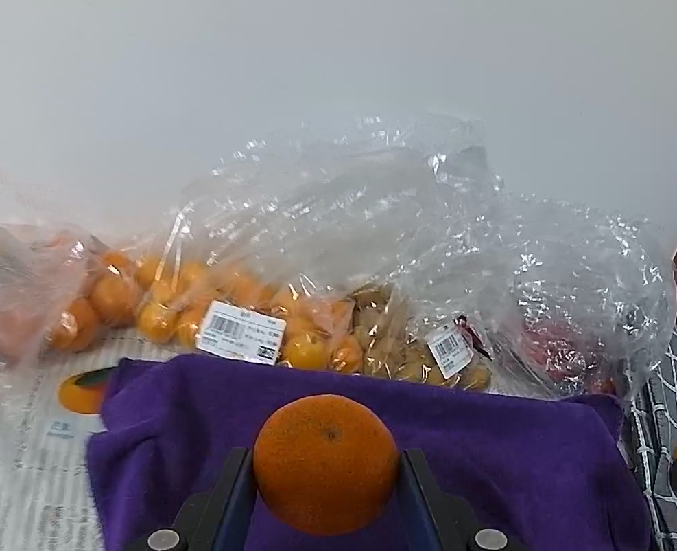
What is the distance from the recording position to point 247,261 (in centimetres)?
30.9

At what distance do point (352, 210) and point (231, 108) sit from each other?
0.13 m

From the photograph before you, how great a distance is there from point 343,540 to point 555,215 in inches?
10.78

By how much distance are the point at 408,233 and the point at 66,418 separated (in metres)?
0.29

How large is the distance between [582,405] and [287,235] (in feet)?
0.90

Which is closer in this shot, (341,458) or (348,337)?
(341,458)

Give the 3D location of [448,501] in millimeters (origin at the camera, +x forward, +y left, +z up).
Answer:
(86, -26, -51)

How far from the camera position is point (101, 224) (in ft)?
1.08

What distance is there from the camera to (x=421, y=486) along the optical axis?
91 millimetres

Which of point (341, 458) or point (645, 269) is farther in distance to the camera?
point (645, 269)

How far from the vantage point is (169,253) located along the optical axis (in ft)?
0.96

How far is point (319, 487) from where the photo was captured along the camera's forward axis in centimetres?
9.7

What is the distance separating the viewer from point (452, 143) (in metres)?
0.25

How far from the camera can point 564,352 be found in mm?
336

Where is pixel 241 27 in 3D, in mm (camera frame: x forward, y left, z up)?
(288, 73, 200)

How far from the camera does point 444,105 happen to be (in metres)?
0.36

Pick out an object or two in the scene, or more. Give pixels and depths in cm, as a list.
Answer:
- purple towel [505,473]: 25.6 cm

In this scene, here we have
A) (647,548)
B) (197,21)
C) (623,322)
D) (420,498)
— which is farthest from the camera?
(623,322)
